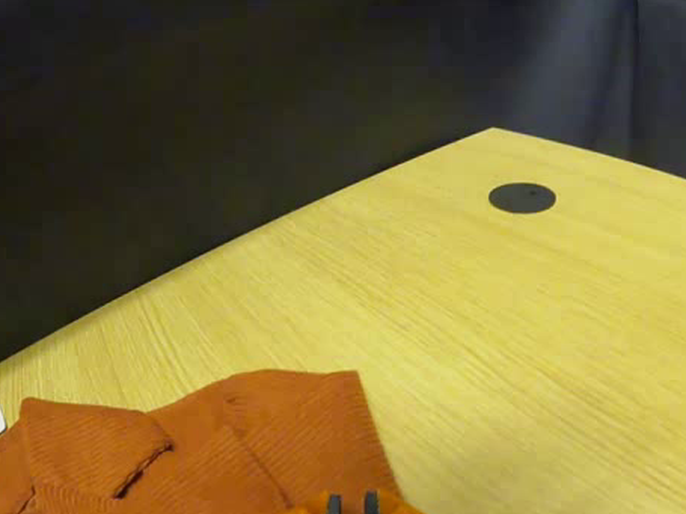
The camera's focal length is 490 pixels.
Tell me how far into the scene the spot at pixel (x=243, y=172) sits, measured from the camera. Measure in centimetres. 36.1
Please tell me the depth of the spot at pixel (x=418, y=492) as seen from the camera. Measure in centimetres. 17.6
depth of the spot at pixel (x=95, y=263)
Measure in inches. 12.5
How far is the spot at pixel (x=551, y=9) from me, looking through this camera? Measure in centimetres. 44.5
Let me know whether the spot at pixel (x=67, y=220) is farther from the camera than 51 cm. No.
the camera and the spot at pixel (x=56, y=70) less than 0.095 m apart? No.
